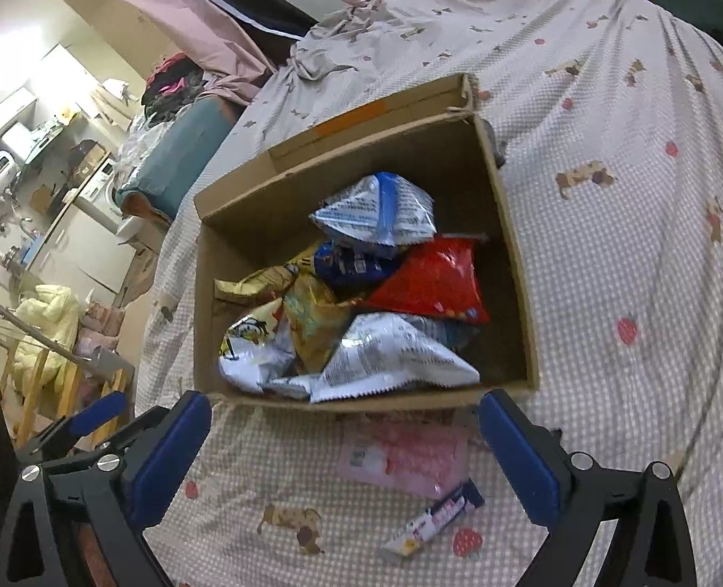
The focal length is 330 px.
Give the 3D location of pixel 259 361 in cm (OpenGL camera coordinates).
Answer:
(-8.4, -5.6, -25.6)

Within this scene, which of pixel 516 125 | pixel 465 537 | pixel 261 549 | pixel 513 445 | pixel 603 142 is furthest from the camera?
pixel 516 125

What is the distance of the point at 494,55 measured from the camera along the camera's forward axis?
44.4 cm

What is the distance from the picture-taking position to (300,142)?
41.1 cm

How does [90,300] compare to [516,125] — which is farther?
[90,300]

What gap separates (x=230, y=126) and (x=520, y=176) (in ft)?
2.513

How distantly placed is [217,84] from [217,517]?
101.8 cm

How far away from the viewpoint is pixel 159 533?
27.7 cm

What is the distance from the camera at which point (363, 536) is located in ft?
0.690

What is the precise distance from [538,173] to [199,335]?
392mm

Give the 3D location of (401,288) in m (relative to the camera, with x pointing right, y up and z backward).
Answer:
(0.029, 0.004, -0.238)

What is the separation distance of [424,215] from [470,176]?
0.272 feet

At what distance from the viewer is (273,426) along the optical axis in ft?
0.984

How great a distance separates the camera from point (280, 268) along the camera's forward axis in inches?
12.42

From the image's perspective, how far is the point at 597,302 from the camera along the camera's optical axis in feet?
0.723

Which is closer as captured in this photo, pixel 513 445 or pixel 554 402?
pixel 513 445

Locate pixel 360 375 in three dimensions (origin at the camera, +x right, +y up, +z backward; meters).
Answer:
(-0.001, -0.056, -0.219)

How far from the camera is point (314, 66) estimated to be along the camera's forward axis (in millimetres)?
828

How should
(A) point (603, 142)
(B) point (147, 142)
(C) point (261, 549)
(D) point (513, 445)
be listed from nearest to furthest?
(D) point (513, 445) → (C) point (261, 549) → (A) point (603, 142) → (B) point (147, 142)

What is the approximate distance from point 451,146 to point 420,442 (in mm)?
226

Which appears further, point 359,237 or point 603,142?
point 603,142

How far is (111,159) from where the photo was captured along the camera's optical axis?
2092 millimetres

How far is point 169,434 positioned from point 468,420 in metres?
0.209
